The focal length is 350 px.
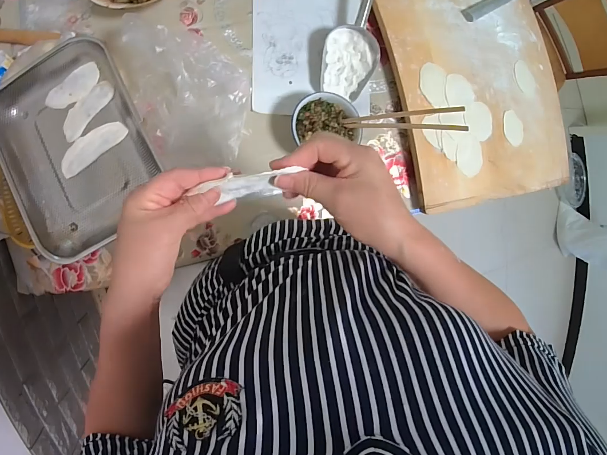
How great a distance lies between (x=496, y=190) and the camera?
681 millimetres

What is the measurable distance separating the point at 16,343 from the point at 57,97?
43.5 cm

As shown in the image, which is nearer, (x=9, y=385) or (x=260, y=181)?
(x=260, y=181)

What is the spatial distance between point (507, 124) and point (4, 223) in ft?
3.194

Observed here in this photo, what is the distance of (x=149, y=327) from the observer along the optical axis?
28.9cm

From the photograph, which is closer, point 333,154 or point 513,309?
point 333,154

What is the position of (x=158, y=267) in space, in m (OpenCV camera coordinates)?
(-0.124, 0.034, 0.280)

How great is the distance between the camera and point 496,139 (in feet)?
2.153

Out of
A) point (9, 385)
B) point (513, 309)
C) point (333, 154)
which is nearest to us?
point (333, 154)

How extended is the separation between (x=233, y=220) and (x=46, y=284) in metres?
0.367

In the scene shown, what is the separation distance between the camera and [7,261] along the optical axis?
47.1 cm

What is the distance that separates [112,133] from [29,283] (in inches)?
13.30

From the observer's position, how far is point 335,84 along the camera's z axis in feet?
1.922

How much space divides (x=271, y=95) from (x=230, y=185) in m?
0.324

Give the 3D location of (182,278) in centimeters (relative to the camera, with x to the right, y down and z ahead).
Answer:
(-20.8, 8.9, 57.9)

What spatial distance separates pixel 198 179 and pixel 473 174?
1.880ft

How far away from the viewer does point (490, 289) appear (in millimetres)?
337

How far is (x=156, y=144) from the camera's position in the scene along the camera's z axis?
17.94 inches

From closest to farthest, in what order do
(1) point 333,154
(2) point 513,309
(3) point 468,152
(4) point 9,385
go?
(1) point 333,154 < (2) point 513,309 < (4) point 9,385 < (3) point 468,152

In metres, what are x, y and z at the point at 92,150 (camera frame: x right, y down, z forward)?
(-0.292, -0.117, 0.424)

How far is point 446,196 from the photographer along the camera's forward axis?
0.645 m

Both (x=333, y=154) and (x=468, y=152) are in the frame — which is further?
(x=468, y=152)

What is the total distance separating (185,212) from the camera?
0.288m
